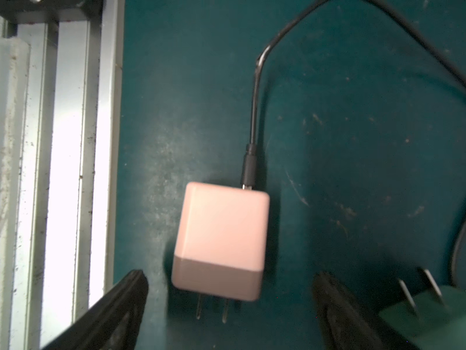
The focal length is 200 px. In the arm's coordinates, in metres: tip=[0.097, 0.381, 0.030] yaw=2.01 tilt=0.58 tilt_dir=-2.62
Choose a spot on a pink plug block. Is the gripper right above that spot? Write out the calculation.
Pink plug block: pixel (221, 239)
Spot straight below the gripper: (234, 285)
Gap right in the image ~ -0.005 m
Gap up in the image ~ 0.022 m
Image right, in the arm's axes = (cos(yaw), sin(yaw)) = (cos(2.01), sin(2.01)) = (-0.425, 0.905)
Image up, in the arm's axes = (-sin(yaw), cos(yaw)) = (-0.905, -0.425)
Move = gap right * image right + gap up * image up = -0.005 * (-0.425, 0.905) + 0.022 * (-0.905, -0.425) = (-0.018, -0.014) m
Goal = tip + move = (0.097, 0.381) + (-0.018, -0.014) = (0.079, 0.367) m
Distance to move = sqrt((-0.018)**2 + (-0.014)**2) = 0.023 m
Lined up (within 0.02 m)? 0.023 >= 0.02, so no
